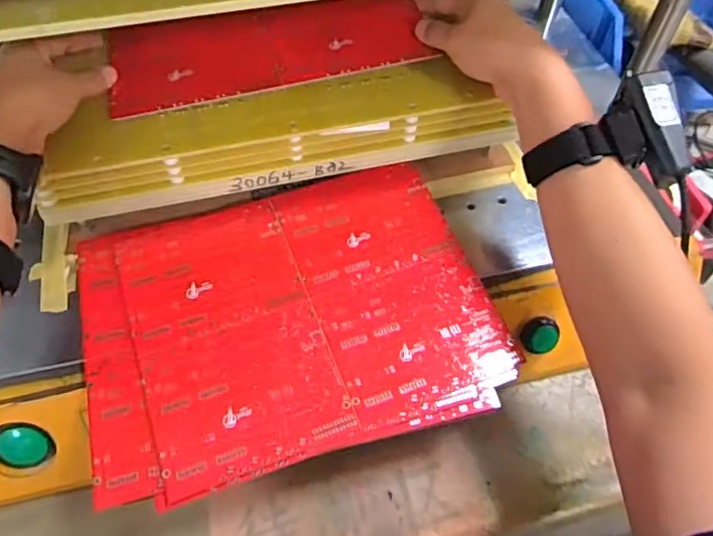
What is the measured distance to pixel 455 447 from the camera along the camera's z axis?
464 mm

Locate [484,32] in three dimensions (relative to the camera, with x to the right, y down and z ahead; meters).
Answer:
(0.090, -0.165, 0.400)

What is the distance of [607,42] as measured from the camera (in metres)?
0.643

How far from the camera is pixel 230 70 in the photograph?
0.453 metres

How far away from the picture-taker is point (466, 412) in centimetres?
39.8

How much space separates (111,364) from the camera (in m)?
0.402

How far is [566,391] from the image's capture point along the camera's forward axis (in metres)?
0.491

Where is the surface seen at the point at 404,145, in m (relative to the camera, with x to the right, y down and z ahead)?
(0.039, -0.101, 0.469)

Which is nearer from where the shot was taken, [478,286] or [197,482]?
[197,482]

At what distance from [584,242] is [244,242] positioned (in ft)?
0.828

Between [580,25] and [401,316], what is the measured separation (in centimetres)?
47.3

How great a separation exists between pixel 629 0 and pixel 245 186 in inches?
20.03

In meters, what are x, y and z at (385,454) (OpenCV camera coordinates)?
(0.023, 0.152, 0.461)

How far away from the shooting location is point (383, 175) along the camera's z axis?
1.604ft

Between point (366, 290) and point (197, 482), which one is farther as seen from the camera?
point (366, 290)

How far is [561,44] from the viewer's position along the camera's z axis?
673mm

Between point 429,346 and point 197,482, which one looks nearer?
point 197,482

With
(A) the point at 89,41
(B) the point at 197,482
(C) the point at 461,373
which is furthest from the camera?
(A) the point at 89,41

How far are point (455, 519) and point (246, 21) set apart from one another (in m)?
0.425

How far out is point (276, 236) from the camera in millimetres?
457

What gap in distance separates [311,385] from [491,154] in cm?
27.0

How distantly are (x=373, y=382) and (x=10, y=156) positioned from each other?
273mm

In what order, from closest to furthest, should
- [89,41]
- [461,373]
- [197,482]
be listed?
1. [197,482]
2. [461,373]
3. [89,41]
